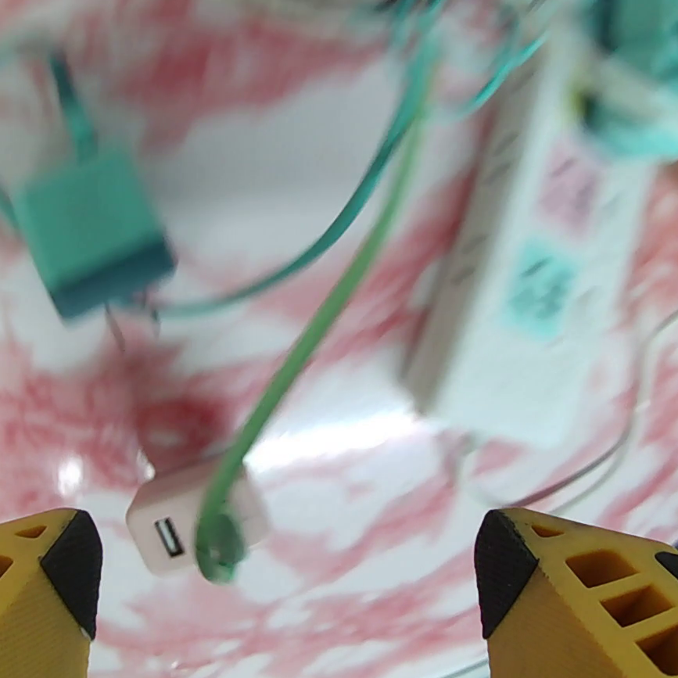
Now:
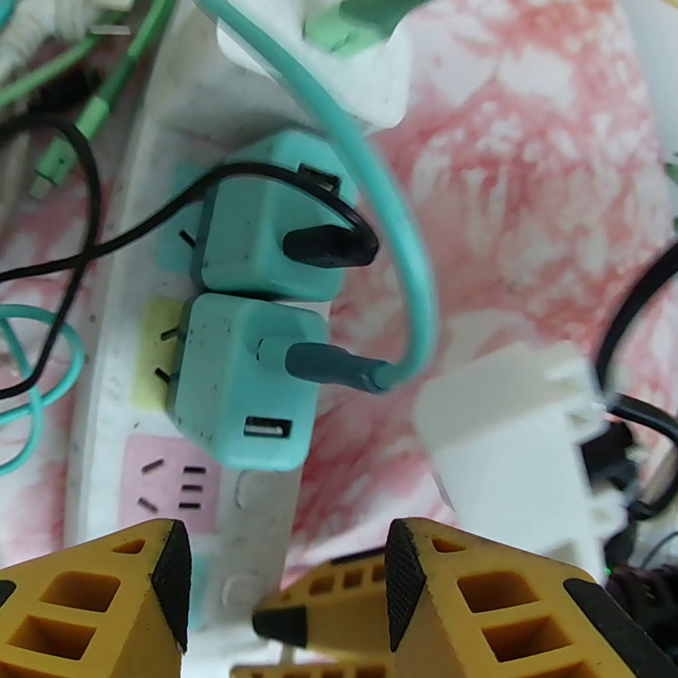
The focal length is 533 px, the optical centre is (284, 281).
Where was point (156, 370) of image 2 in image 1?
[577, 93]
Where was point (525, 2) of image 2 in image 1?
out of view
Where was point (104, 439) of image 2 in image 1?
[541, 134]
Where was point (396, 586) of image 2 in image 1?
on the gripper
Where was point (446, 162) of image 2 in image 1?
out of view
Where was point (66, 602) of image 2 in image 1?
on the gripper
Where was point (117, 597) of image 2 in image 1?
on the gripper
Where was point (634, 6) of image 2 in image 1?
out of view
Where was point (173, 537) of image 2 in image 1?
on the gripper
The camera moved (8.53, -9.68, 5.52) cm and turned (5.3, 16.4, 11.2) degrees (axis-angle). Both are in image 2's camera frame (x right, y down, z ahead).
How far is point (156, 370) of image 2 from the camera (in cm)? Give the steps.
Match in image 1: (577, 93)
Lens distortion: too large to triangulate
Depth by eye ≈ 15.2 cm
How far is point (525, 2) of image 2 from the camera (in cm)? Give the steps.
Match in image 1: out of view, so can't triangulate
Depth by eye ≈ 31.4 cm
